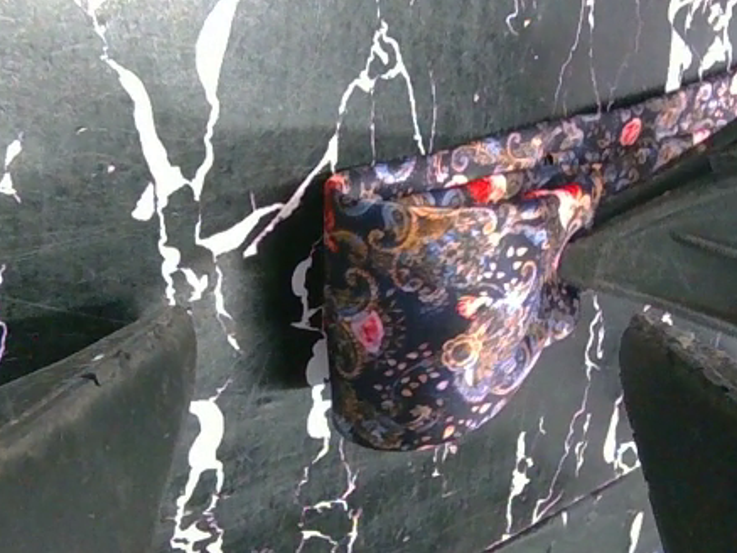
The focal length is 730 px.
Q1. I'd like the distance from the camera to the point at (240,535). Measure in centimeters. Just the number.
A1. 19.4

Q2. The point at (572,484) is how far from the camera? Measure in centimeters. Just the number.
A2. 30.4

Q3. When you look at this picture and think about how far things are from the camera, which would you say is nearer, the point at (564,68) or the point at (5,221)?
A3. point at (5,221)

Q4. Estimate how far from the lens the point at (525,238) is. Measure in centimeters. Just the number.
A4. 17.0

